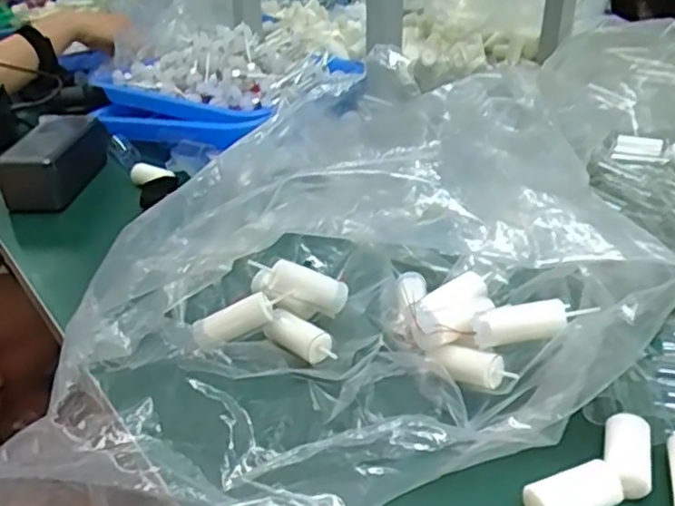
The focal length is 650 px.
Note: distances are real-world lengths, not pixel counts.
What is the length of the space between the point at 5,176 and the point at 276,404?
15.14 inches

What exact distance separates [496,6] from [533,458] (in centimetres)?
86.5

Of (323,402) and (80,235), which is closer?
(323,402)

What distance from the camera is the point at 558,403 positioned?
1.072ft

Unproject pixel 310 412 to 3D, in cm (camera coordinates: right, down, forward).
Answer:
(-1.4, 8.3, 33.7)

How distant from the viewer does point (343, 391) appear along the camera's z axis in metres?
0.338

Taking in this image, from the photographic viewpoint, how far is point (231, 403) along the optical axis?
0.340 meters

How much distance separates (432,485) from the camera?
31.4 cm

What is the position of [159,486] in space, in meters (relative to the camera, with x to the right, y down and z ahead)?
(-0.080, 0.104, 0.290)

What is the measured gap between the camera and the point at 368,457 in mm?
298

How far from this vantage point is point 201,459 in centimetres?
32.9

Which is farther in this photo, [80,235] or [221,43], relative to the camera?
[221,43]

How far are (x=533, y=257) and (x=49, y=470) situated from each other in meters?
0.243

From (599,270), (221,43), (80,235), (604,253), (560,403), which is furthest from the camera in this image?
(221,43)

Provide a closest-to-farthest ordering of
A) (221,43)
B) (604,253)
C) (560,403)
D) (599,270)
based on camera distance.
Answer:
(604,253)
(560,403)
(599,270)
(221,43)

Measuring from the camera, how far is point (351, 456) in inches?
11.82

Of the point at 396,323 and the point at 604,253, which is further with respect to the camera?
the point at 396,323

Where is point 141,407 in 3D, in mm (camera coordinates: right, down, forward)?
(-107, 84, 353)

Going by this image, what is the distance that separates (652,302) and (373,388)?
0.456 feet

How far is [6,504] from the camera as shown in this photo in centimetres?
29.3

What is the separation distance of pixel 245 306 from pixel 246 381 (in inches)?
2.69

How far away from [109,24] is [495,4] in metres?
0.580

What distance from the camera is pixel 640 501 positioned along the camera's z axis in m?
0.304
